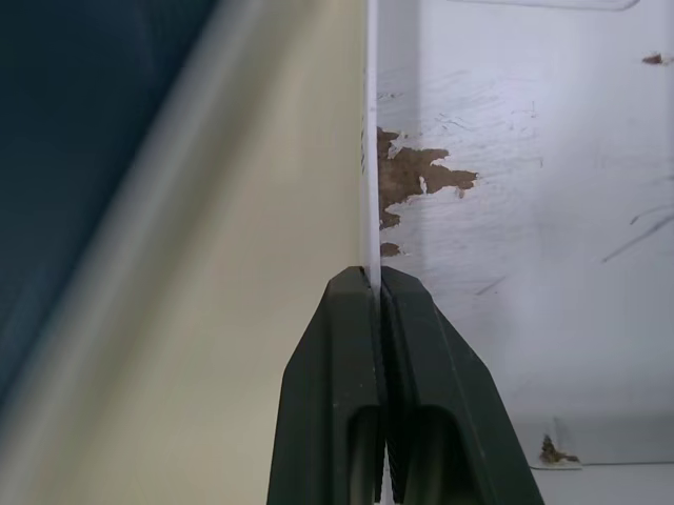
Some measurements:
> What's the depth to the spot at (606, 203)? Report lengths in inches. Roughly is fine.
Roughly 5 inches
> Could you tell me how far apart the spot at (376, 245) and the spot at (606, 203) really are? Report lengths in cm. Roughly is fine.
Roughly 8 centimetres
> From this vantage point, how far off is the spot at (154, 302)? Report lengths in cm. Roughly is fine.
Roughly 13 centimetres
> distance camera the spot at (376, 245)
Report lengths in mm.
Roughly 92 millimetres
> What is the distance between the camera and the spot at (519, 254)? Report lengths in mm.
Roughly 123 millimetres
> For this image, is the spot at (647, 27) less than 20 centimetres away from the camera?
Yes
